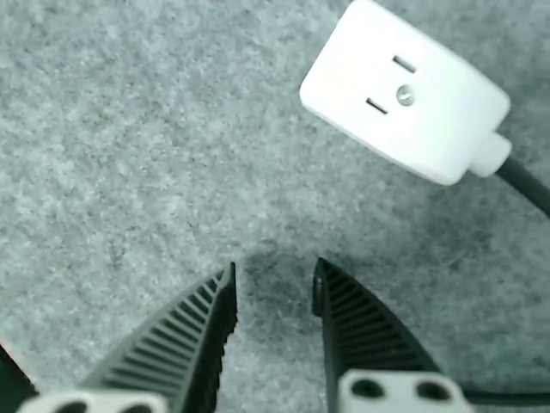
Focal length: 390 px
**Question:** How far is the white plastic socket at (404, 95) from where the picture was taken? A rough figure will do.
**Answer:** About 95 millimeters.

**Question:** Which one is closer to the lens, the spot at (500, 305) or the spot at (408, 364), in this image?
**Answer:** The spot at (408, 364).

**Question:** What's the camera depth reading for the spot at (242, 44)? A rough figure will do.
**Answer:** About 112 millimeters.

